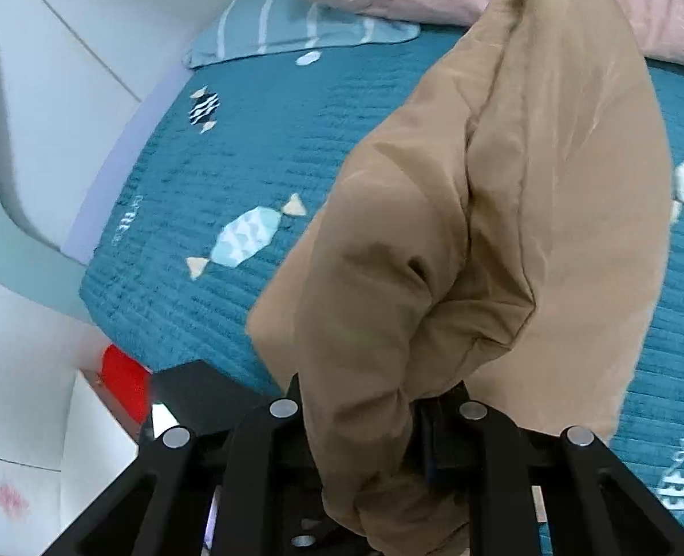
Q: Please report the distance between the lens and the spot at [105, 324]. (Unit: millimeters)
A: It's about 477mm away.
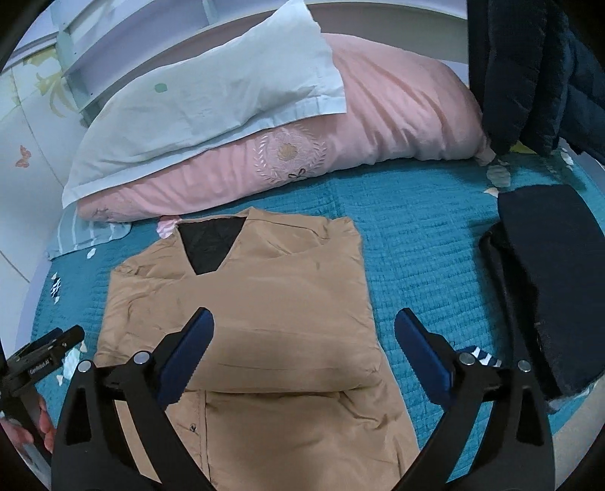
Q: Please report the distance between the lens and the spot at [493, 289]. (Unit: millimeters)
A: It's about 242mm away.
